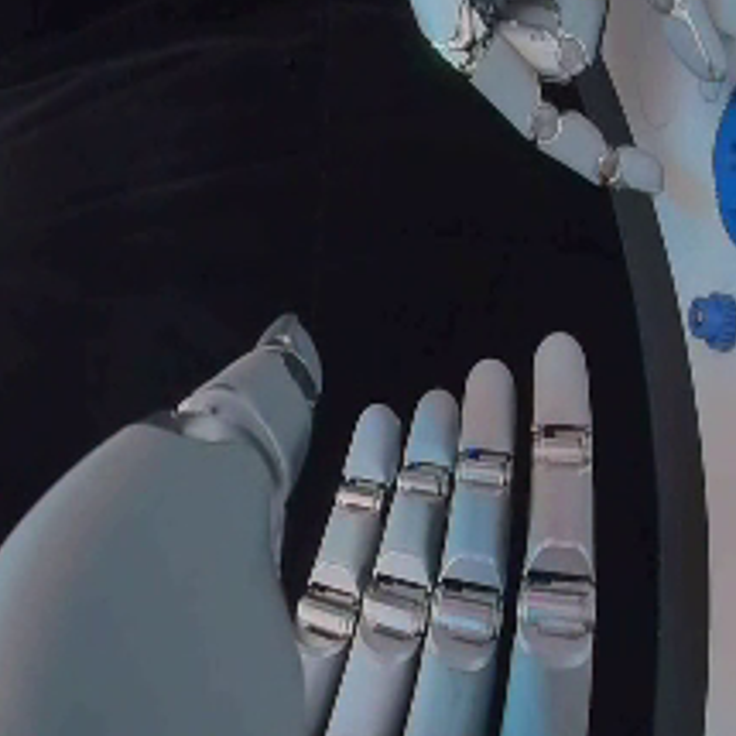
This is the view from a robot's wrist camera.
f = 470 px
### The surface at (446, 337) is how far from the surface at (111, 234)? Answer in a sentence.
My estimate is 65.4 centimeters.

### Give the depth of the surface at (8, 282) relative to the camera. Tell me briefly.
Roughly 81.8 centimeters.

### Give me the range from the camera to the surface at (323, 15). Tell me briefly.
Maybe 106.4 centimeters.

### The surface at (8, 282) to the surface at (323, 15), how far? Tell me briefly.
Looks like 89.6 centimeters.

